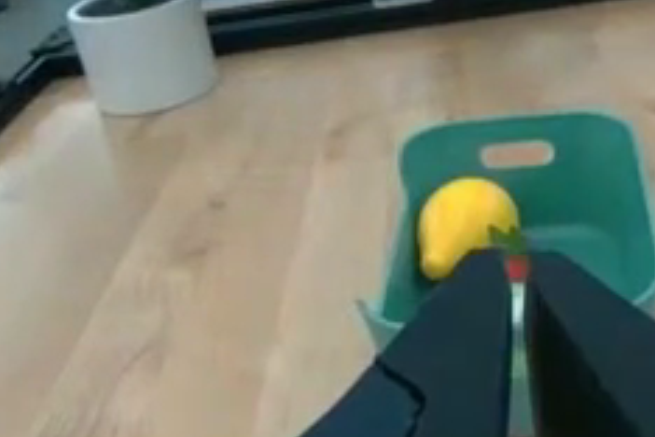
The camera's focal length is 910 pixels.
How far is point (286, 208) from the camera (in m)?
0.49
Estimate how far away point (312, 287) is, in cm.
41.9
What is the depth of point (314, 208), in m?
0.49
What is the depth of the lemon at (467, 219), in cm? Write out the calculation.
Physical size ~ 4.6 cm
Opposite edges: (418, 245), (509, 197)
Size in the image = sqrt((509 - 418)**2 + (245 - 197)**2) = 103 px
Distance = focal length * physical size / size in the image = 910 * 4.6 / 103 = 40.6 cm
